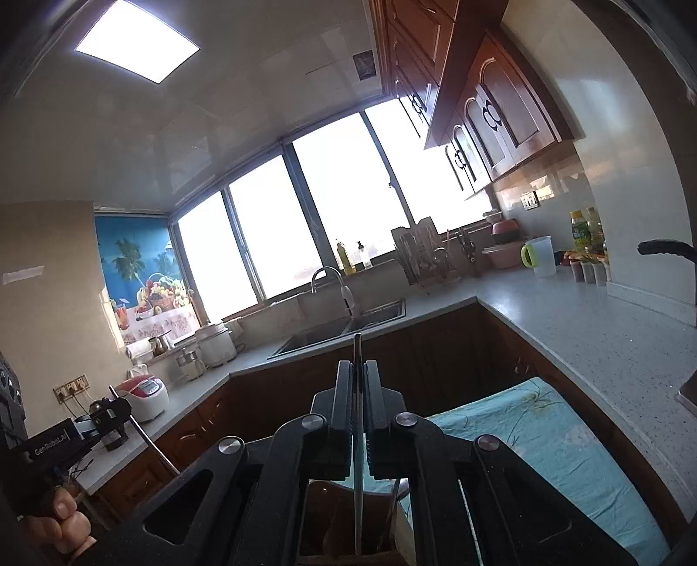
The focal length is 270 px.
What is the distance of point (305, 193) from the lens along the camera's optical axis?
192.3 cm

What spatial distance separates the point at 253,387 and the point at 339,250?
101.9 cm

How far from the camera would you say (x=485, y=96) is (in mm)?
684

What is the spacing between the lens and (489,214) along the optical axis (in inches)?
62.73

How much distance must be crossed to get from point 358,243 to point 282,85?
118.8 cm

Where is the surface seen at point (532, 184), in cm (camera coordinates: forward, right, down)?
(110.1, 95.3, -60.7)

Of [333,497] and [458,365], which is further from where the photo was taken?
[458,365]

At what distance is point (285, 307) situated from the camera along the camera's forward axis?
1.886 m

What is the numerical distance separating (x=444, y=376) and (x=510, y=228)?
0.934 metres

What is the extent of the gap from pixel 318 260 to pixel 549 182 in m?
1.628

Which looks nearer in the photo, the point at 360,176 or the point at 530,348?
the point at 530,348

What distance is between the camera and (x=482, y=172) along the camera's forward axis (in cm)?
112.8

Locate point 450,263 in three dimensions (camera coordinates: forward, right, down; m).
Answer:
(1.481, 0.561, -0.204)

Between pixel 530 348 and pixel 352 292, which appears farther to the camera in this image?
pixel 352 292

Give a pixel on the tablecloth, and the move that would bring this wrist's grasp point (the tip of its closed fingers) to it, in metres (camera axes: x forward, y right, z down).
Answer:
[545, 443], offset (0.184, 0.318, 0.207)

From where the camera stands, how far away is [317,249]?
197.3cm

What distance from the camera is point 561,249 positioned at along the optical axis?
1.032 meters

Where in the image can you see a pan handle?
[664,249]

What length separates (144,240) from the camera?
68.39 inches
